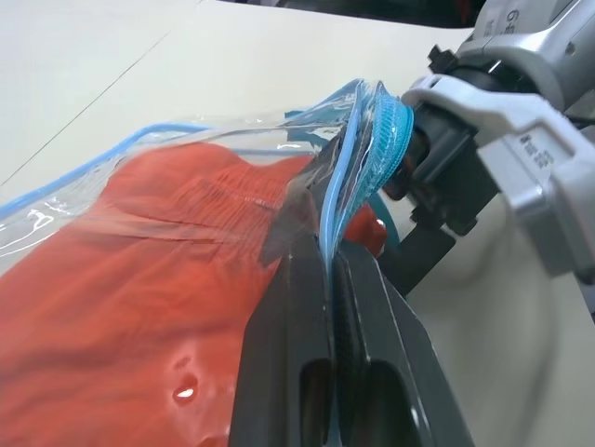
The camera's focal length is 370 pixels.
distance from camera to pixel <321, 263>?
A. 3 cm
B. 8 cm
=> B
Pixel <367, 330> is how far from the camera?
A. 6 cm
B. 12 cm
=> A
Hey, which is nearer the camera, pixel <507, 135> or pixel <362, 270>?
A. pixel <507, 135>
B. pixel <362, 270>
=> B
